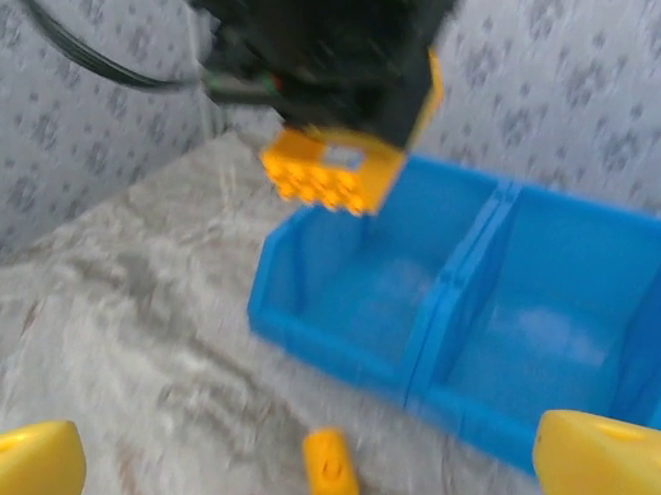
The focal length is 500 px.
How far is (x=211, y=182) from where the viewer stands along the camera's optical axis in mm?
702

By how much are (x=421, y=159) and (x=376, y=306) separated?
160mm

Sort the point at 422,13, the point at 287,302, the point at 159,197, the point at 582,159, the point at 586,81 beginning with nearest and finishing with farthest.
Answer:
the point at 422,13 → the point at 287,302 → the point at 586,81 → the point at 582,159 → the point at 159,197

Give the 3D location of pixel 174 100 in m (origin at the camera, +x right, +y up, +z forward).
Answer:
(-0.251, 0.237, 0.786)

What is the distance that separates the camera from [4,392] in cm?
42.0

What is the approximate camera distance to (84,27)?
0.615m

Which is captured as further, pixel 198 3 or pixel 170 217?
pixel 170 217

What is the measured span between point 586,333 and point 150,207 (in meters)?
0.530

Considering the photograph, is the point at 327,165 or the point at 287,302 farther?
the point at 287,302

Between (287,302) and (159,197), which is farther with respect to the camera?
(159,197)

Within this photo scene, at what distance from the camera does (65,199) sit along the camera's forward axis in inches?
26.54

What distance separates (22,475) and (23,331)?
482mm

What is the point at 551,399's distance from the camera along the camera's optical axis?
1.383 ft

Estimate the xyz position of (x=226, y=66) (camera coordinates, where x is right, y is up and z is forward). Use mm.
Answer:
(-42, 74, 200)

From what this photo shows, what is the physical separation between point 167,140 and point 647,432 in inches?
31.99

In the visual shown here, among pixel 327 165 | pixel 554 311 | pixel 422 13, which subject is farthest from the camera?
pixel 554 311

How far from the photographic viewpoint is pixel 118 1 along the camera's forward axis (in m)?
0.643

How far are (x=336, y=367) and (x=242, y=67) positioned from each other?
10.78 inches

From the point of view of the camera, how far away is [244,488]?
361 mm

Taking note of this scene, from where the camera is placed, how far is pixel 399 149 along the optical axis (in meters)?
0.222

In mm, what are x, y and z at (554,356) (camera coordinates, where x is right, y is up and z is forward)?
(203, -99, 459)

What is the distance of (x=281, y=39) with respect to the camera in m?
0.168

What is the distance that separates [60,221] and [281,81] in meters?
0.610
